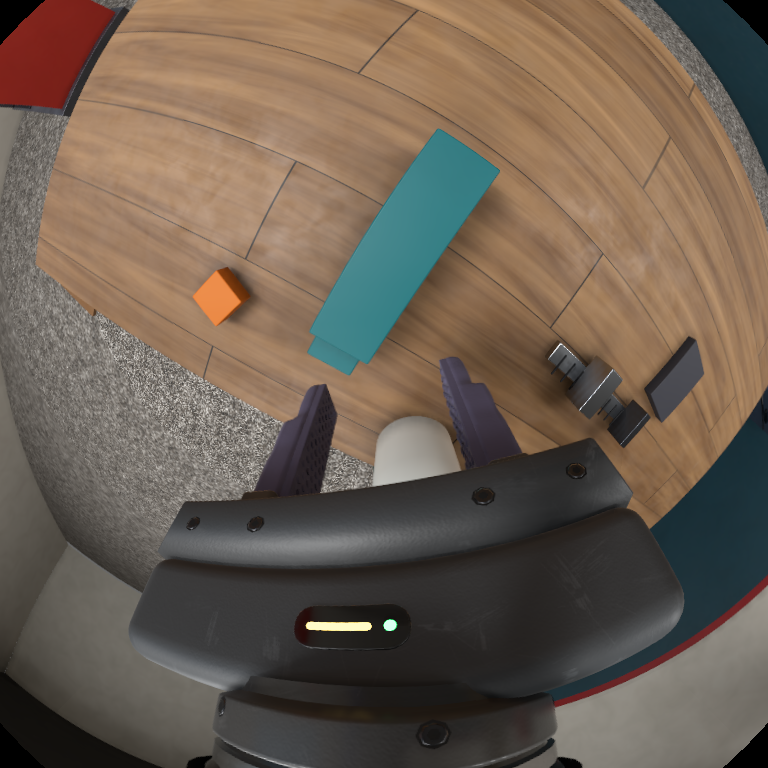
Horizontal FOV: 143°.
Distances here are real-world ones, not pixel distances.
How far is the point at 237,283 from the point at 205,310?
0.167 feet

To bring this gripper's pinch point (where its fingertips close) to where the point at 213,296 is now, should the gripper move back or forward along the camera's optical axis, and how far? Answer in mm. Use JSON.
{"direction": "forward", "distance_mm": 161}

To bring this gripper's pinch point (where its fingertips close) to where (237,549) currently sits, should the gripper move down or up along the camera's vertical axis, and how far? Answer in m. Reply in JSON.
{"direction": "down", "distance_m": 0.034}

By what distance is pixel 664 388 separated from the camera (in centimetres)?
37.7

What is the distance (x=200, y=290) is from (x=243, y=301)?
57 mm

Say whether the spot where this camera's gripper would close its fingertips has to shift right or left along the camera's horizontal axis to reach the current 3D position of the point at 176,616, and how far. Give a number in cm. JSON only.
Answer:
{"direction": "left", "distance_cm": 4.2}

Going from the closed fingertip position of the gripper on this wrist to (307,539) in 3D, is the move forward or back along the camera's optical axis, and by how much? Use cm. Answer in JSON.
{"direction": "back", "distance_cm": 9.7}

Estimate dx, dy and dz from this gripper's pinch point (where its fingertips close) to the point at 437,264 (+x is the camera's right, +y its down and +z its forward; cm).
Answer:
(6.0, -13.7, 17.5)

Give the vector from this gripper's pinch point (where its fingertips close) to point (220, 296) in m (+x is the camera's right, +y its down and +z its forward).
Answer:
(-0.190, -0.104, 0.161)

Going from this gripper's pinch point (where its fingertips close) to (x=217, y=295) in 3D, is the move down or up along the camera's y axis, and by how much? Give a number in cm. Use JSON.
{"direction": "up", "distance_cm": 10.5}

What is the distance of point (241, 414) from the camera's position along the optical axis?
145.6 centimetres

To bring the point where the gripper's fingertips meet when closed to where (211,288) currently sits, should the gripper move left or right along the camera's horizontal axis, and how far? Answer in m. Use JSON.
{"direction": "left", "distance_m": 0.201}

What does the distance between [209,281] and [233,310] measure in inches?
1.83

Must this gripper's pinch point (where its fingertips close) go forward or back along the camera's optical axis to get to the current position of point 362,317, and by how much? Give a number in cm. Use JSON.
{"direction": "forward", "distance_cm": 12.0}

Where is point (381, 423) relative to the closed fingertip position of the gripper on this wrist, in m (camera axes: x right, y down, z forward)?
(-0.004, 0.053, 0.279)

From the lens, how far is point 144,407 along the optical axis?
4.766 ft

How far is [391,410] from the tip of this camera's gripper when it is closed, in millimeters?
270

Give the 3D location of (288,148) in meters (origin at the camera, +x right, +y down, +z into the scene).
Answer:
(-0.106, -0.261, 0.261)

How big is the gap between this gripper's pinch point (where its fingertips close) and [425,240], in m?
0.154

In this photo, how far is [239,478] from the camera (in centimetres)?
168.5
